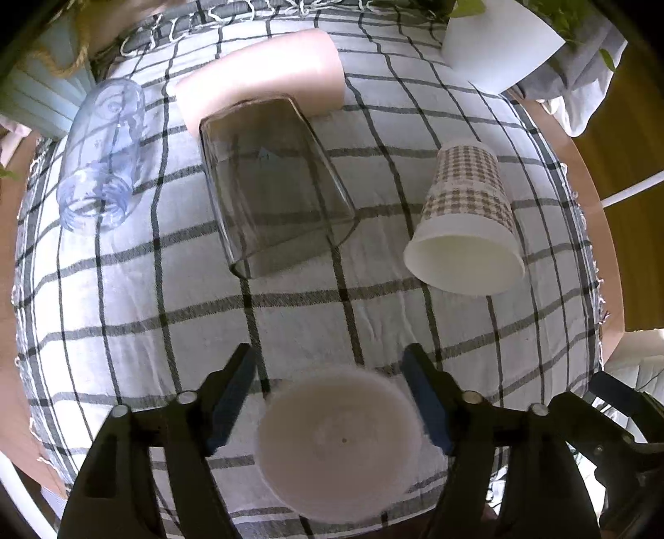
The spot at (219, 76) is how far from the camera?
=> 10.9cm.
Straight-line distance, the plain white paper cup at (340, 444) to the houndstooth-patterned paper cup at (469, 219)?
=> 15.0cm.
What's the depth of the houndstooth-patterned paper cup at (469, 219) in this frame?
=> 10.9cm.
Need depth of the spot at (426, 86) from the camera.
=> 20.5cm.
